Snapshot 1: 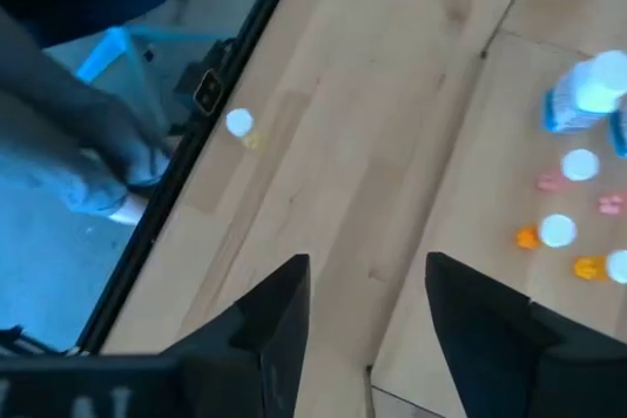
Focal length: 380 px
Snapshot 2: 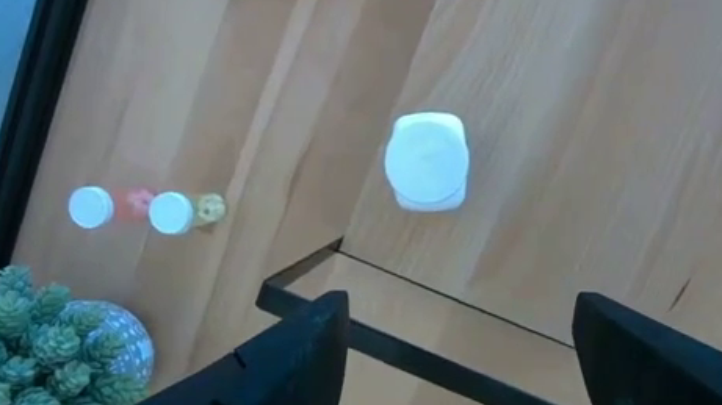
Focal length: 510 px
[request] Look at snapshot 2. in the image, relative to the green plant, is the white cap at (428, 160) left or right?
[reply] Right.
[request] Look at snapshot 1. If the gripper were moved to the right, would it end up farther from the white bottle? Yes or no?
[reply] No.
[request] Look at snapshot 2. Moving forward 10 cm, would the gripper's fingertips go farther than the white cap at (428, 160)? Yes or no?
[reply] No.
